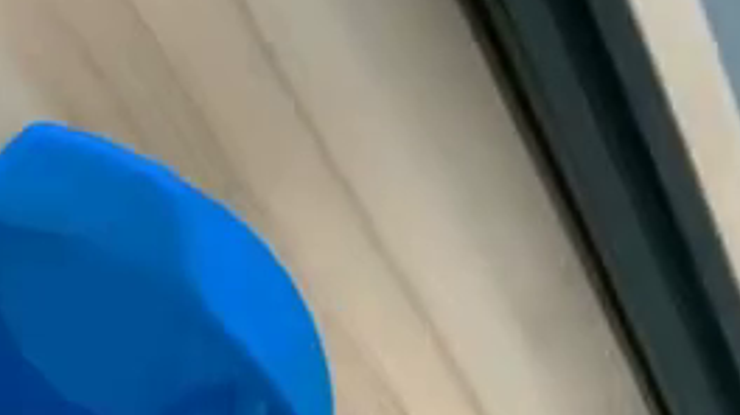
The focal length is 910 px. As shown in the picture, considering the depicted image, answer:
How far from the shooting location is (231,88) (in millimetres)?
169

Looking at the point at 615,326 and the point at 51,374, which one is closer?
the point at 51,374

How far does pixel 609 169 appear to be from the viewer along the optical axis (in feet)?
0.596

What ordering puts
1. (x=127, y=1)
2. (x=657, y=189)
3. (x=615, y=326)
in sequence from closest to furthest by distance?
(x=127, y=1) → (x=657, y=189) → (x=615, y=326)

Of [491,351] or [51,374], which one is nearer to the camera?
[51,374]

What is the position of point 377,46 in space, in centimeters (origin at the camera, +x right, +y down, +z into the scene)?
(0.0, -3.0, 17.6)

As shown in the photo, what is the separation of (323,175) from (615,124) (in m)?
0.055

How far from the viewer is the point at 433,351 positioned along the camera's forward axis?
0.645 feet

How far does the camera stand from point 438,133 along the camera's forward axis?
0.184 meters

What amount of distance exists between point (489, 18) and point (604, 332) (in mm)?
76

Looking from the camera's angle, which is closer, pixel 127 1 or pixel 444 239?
pixel 127 1

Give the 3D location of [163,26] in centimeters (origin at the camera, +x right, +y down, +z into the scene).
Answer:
(-3.7, -3.2, 16.3)

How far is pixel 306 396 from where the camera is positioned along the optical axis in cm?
9.5

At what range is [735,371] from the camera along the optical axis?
0.663ft

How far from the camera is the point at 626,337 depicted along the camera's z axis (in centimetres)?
21.1

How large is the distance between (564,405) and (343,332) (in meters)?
0.058

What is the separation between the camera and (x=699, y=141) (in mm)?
188

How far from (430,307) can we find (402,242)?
16 millimetres

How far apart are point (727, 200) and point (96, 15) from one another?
12.9cm

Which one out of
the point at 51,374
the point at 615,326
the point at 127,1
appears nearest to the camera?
the point at 51,374

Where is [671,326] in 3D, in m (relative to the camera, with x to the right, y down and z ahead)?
(0.062, 0.025, 0.196)

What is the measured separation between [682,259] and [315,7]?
89mm

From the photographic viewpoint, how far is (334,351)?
189mm
